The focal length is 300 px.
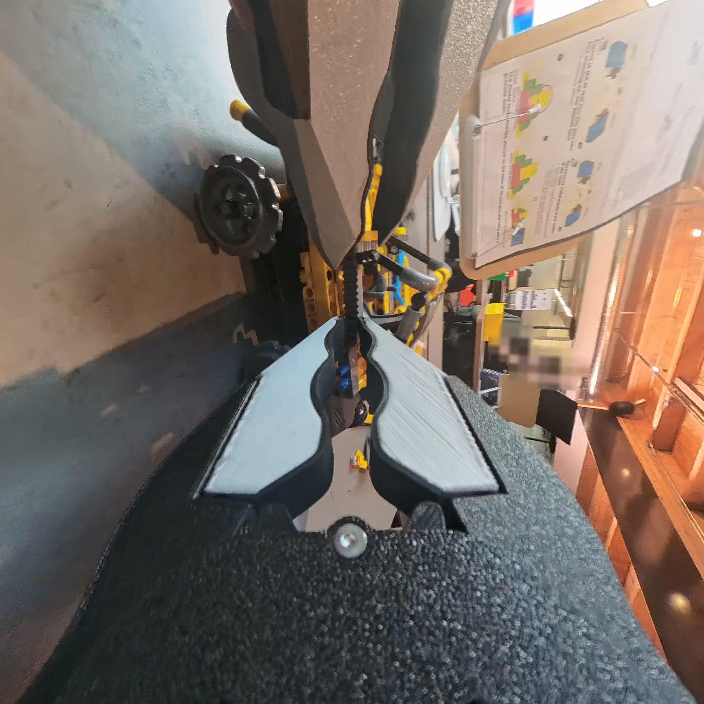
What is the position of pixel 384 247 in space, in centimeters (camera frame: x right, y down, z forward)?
(1.9, -6.0, 17.0)

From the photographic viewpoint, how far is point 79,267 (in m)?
0.096

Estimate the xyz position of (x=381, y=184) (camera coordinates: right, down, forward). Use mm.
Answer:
(12, -67, 118)

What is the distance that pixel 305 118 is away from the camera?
0.068 meters

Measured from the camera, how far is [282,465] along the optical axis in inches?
2.71

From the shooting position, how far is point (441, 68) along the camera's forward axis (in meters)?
0.084

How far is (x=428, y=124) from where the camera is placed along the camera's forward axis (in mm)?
94

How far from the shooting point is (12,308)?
84mm

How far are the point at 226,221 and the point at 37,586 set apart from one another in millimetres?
142

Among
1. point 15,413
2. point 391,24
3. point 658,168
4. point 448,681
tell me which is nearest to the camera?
point 448,681

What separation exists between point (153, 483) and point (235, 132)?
6.27 inches

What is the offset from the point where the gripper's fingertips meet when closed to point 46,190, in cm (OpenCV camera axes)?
(-9.0, -3.4, -6.5)

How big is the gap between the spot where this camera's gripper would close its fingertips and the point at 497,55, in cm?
44.1

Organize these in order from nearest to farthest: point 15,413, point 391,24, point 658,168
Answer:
point 391,24 < point 15,413 < point 658,168

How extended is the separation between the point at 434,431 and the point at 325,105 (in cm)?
8.3

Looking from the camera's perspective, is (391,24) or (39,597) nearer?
(391,24)

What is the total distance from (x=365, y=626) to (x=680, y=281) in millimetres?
7503

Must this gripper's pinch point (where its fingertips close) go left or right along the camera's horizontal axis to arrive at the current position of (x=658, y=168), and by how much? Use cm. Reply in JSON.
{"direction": "right", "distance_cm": 54.3}

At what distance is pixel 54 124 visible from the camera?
8.8 centimetres

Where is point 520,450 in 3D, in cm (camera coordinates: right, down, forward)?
(4.1, 2.4, 7.3)

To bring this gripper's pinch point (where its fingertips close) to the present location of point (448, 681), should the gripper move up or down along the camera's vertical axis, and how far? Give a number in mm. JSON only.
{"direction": "down", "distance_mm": 56}

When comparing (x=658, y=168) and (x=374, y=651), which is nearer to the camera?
(x=374, y=651)

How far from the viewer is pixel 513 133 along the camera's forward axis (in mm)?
419

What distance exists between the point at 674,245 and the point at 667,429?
303.6cm

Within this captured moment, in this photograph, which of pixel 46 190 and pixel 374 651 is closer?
pixel 374 651

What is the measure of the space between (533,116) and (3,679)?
0.639 meters

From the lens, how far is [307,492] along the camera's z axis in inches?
2.77
